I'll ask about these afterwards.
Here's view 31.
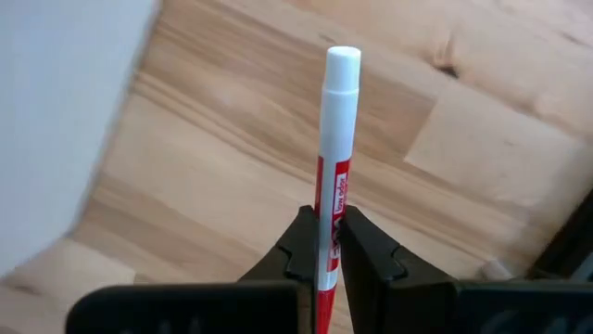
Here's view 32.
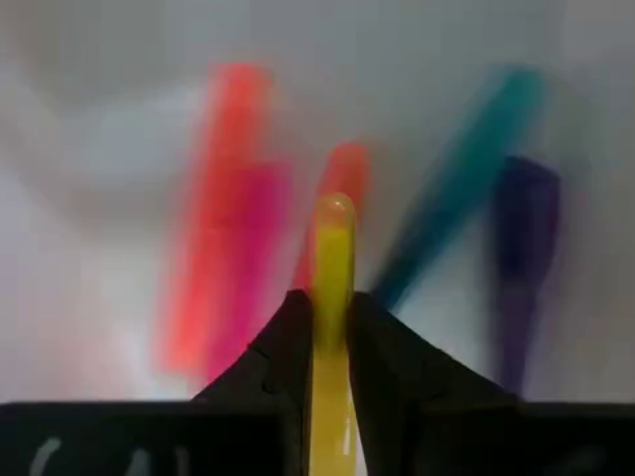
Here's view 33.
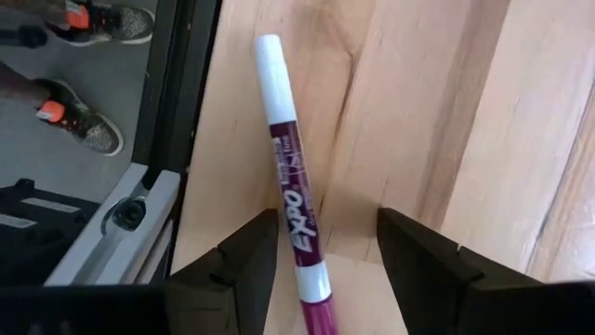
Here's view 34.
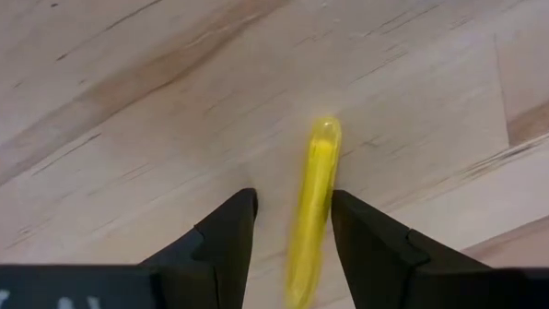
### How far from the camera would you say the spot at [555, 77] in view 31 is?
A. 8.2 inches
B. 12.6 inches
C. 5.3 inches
C

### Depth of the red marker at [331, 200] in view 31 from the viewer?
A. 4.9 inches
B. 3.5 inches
B

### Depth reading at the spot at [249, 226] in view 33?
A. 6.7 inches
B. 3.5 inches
B

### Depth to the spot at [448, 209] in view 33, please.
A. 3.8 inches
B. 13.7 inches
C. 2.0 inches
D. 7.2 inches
A

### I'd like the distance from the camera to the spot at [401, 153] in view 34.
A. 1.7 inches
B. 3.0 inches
B

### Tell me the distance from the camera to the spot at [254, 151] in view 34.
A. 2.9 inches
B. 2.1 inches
A

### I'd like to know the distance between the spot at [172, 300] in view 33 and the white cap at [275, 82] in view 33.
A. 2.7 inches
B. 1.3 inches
A

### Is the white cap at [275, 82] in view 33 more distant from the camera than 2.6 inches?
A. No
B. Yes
B

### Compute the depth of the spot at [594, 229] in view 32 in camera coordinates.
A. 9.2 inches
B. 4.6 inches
B

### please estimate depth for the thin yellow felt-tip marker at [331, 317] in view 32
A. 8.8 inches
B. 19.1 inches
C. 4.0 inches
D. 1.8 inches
C

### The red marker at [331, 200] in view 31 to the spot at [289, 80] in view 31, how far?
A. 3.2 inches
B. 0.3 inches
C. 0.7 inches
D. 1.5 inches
A

